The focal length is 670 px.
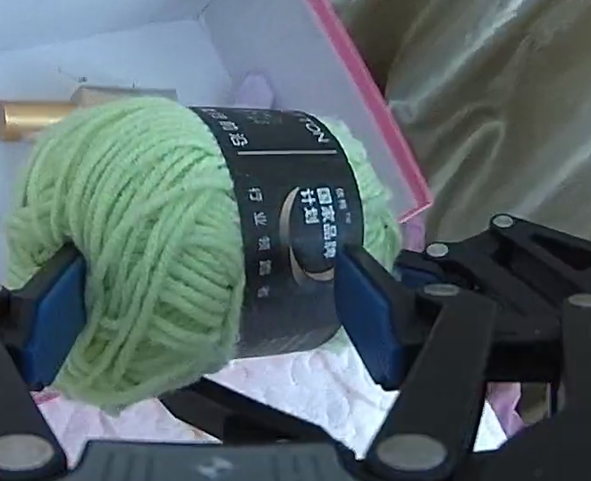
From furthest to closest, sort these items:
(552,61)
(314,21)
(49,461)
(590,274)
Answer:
(552,61), (314,21), (590,274), (49,461)

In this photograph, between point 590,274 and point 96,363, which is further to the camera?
point 590,274

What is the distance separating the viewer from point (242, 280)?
145 millimetres

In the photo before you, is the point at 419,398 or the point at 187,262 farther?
the point at 187,262

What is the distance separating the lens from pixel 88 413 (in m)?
0.344

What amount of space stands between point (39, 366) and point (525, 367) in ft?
0.246

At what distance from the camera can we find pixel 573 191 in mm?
717

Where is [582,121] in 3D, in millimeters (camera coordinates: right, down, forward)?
(322, -118, 689)

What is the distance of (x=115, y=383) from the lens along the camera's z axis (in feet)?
0.477

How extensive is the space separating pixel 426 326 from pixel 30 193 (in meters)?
0.089

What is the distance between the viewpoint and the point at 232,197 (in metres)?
0.144

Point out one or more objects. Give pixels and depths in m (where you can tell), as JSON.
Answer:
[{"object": "gold-capped bottle", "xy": [36, 117]}, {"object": "light green yarn ball", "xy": [134, 232], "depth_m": 0.133}]

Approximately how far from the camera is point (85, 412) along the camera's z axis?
34.4cm

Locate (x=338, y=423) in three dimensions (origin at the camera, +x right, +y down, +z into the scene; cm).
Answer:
(3.0, 12.2, 43.4)

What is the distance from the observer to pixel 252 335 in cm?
15.1

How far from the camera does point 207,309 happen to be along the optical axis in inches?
5.58

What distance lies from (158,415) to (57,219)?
25.4 cm

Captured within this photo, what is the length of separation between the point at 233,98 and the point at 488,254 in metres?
0.302
